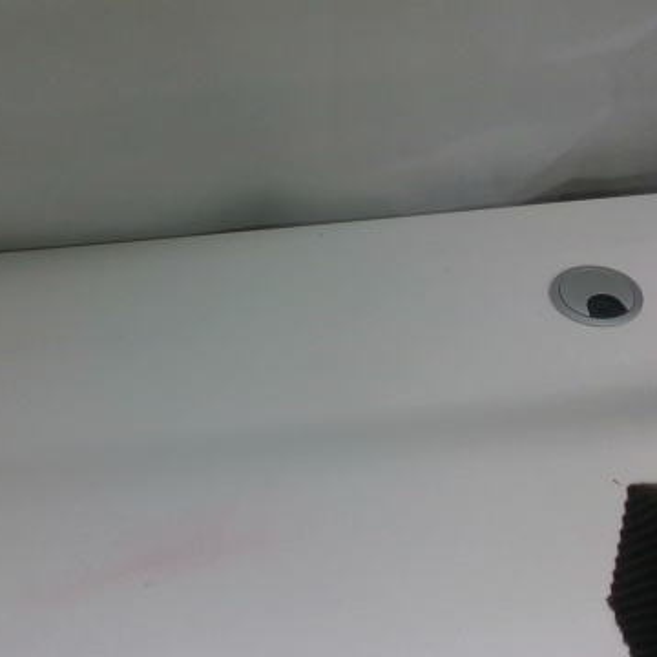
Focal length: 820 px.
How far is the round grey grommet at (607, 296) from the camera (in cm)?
48.7
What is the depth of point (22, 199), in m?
0.599
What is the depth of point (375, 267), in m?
0.566
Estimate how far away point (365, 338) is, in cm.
51.8
